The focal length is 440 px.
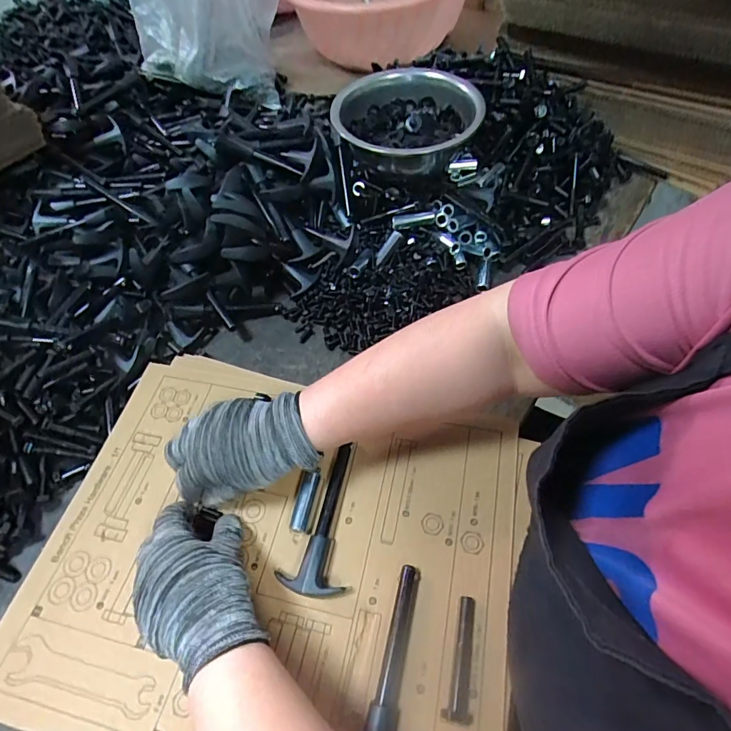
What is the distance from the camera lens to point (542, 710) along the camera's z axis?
0.680 ft

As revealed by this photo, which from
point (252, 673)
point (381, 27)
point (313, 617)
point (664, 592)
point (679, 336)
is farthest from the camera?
point (381, 27)

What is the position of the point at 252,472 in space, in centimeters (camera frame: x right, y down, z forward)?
(-8.6, 8.2, 33.7)

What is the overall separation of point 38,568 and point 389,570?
0.292m

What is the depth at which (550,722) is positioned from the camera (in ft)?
0.657

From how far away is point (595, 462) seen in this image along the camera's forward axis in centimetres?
24.7

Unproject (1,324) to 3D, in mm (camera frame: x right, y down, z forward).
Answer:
(-368, -41, 448)

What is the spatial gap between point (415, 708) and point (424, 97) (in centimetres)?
64.5

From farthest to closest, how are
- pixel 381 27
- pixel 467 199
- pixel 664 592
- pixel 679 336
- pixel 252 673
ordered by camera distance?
pixel 381 27 → pixel 467 199 → pixel 252 673 → pixel 679 336 → pixel 664 592

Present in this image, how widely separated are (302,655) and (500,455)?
0.723ft

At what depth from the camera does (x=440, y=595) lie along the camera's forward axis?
13.25 inches

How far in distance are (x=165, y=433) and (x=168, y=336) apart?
137 mm

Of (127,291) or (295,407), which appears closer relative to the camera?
(295,407)

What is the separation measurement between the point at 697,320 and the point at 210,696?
32.3 centimetres

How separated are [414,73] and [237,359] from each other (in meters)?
0.428

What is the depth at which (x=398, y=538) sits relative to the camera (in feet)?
1.185

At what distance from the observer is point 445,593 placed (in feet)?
1.105

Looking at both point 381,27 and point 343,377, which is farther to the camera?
point 381,27

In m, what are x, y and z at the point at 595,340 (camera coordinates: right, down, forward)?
(0.131, -0.014, 0.254)

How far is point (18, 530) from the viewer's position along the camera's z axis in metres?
0.398

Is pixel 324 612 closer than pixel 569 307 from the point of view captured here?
No

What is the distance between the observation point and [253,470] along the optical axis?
33.6cm

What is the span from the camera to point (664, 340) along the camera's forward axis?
234 mm
